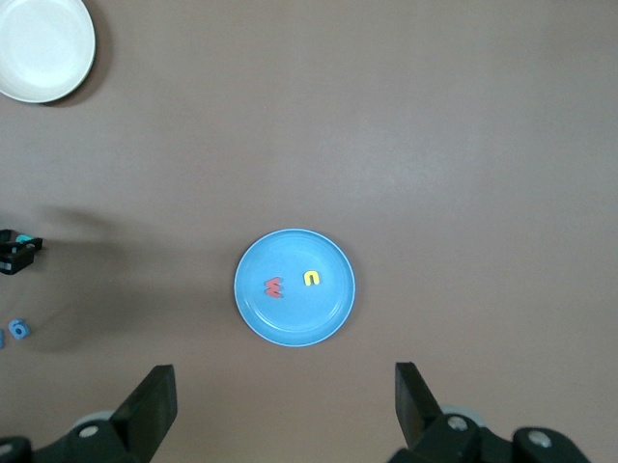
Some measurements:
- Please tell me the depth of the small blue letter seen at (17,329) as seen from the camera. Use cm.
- approx. 64.4 centimeters
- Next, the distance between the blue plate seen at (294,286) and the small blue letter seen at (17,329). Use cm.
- approx. 48.9 centimeters
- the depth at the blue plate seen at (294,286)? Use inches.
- approx. 24.8 inches
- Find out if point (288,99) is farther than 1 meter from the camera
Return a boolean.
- false
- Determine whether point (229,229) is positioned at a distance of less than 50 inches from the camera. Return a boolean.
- true
